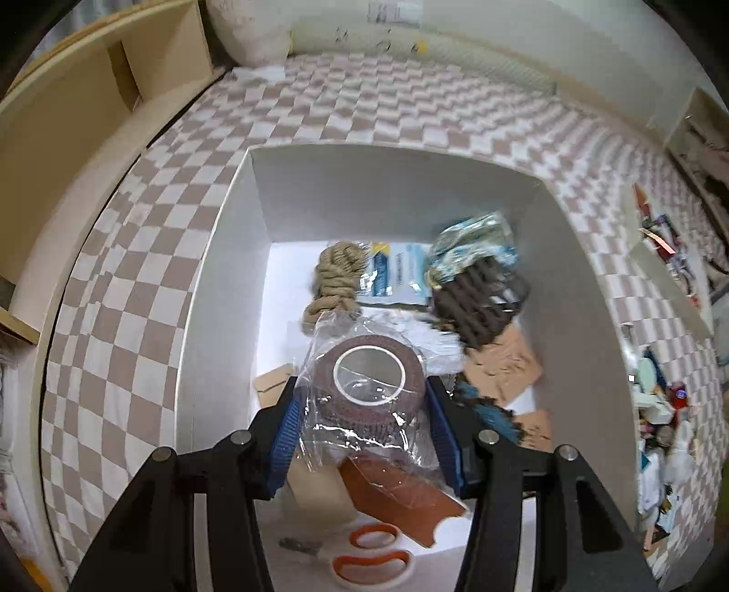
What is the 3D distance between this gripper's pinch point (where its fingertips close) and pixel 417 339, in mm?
80

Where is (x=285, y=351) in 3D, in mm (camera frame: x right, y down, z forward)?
(-64, 33, 227)

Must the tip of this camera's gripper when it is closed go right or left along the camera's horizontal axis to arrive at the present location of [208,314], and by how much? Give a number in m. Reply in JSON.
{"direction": "left", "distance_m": 0.081}

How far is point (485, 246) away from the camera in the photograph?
24.8 centimetres

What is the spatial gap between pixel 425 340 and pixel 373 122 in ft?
1.227

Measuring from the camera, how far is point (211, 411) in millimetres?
127

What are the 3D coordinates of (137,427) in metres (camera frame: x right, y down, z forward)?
(-0.198, 0.102, 0.173)

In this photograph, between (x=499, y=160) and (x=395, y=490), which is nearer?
(x=395, y=490)

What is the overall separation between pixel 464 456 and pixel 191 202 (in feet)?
1.206

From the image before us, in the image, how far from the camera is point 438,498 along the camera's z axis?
0.573 ft

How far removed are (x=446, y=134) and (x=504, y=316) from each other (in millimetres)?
342

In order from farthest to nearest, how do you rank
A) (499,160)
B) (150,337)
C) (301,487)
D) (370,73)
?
(370,73), (499,160), (150,337), (301,487)

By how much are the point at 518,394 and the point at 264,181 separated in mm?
279

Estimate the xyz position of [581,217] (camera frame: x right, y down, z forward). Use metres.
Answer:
(0.351, -0.152, 0.327)

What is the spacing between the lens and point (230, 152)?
32.6cm

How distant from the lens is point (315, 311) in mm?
218

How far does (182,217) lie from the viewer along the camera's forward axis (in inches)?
10.69

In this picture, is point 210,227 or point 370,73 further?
point 370,73

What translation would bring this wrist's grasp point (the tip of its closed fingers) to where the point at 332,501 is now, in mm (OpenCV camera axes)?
(-20, 95, 30)

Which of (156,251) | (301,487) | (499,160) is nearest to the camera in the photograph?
(301,487)

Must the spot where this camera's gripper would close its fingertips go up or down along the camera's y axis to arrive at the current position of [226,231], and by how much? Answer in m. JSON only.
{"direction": "up", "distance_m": 0.084}

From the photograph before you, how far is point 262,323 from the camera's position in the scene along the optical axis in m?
0.236

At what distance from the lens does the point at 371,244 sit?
0.266m

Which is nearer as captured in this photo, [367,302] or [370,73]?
[367,302]

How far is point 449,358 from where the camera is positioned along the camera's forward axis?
0.197m

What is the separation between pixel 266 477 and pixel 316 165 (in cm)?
20.7

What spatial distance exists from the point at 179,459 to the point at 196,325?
70mm
